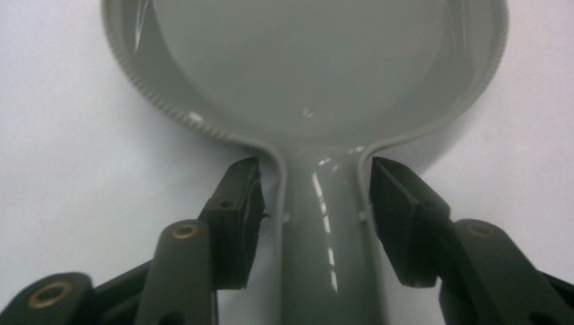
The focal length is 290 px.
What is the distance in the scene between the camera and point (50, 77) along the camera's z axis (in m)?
0.146

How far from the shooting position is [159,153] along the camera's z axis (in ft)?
0.434

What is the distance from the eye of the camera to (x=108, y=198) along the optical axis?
0.410 feet

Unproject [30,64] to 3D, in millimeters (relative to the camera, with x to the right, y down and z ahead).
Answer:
(-131, -50, 149)

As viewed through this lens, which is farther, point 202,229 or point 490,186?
point 490,186

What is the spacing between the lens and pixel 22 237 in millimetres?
118

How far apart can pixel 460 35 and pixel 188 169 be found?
15.8cm

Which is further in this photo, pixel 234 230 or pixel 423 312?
pixel 423 312

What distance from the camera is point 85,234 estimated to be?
0.391 ft

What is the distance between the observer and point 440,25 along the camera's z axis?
0.162 m

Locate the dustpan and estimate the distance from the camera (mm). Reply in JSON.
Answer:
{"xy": [305, 75], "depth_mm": 140}

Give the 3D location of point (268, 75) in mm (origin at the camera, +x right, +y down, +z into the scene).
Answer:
(-9, -42, 140)

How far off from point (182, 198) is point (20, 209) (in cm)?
6.7

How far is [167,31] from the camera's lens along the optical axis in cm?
15.5

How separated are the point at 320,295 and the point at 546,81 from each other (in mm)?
161

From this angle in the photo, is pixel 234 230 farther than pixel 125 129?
No

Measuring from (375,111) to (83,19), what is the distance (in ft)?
0.537

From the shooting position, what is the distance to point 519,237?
0.121 metres
